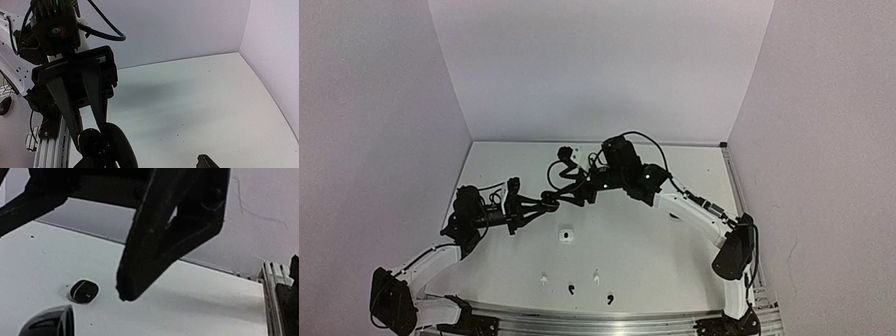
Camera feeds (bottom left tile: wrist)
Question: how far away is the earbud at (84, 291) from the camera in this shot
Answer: Somewhere near 23.8 in.

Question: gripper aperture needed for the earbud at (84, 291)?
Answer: 1.8 in or so.

